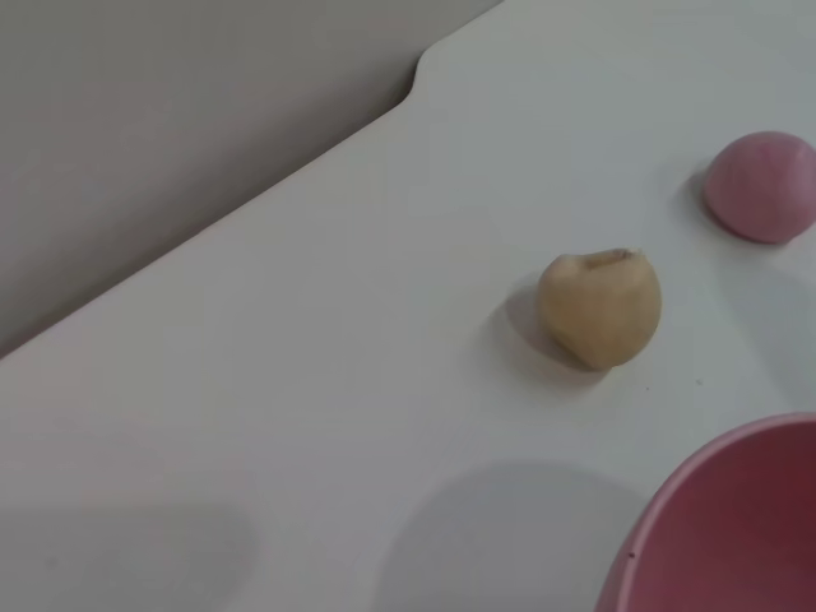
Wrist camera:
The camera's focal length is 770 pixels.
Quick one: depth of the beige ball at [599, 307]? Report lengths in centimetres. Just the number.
35
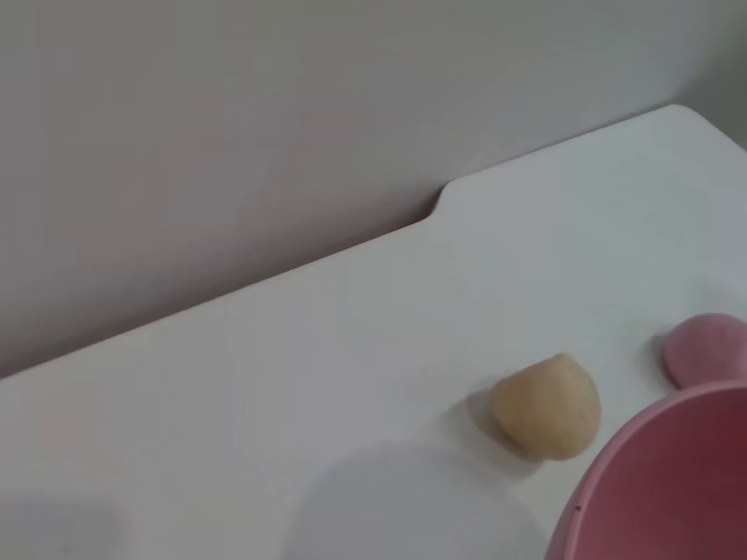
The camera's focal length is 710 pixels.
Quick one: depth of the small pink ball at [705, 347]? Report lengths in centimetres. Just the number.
46
